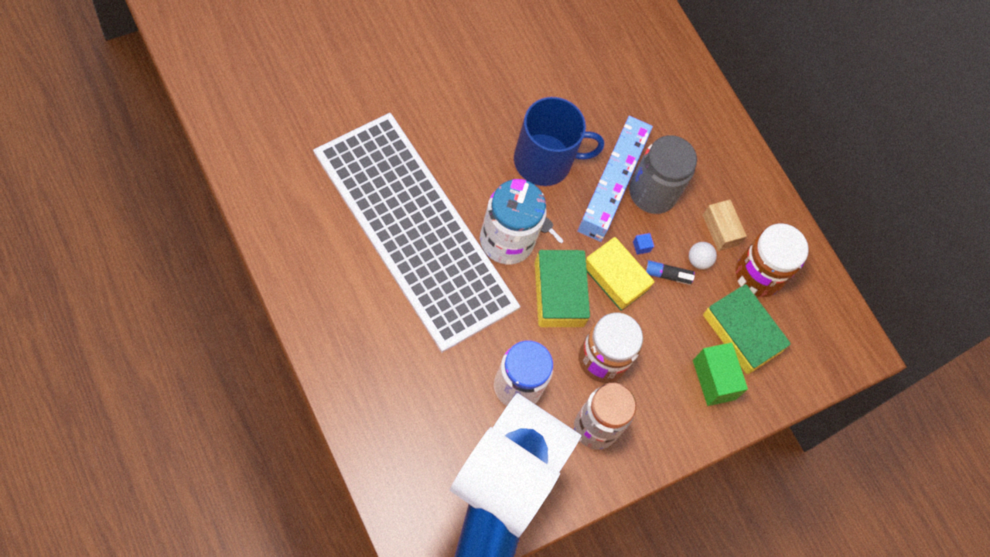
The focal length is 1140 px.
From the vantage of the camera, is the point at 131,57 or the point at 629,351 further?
the point at 131,57

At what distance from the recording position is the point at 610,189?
5.484 ft

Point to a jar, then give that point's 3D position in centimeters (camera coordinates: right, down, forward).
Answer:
(513, 221), at (2.5, -7.7, 154.2)

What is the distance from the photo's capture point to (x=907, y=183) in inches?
70.52

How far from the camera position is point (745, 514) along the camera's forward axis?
93.65 inches

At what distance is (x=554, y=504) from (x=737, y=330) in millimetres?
362

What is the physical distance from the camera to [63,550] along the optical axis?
218.3 centimetres

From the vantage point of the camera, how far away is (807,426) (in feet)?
7.836

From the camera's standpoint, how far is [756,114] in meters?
2.115

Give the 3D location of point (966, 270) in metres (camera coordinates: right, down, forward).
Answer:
(0.718, -0.012, 1.742)

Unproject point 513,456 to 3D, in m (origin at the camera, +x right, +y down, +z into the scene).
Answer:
(0.020, 0.196, 1.254)

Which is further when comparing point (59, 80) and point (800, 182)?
point (59, 80)

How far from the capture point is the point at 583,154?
1704 millimetres

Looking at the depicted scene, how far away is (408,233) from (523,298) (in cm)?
18.8

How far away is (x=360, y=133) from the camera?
1685mm

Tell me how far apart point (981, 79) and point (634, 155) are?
0.485 meters

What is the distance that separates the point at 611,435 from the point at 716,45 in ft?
3.135

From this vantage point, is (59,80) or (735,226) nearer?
(735,226)
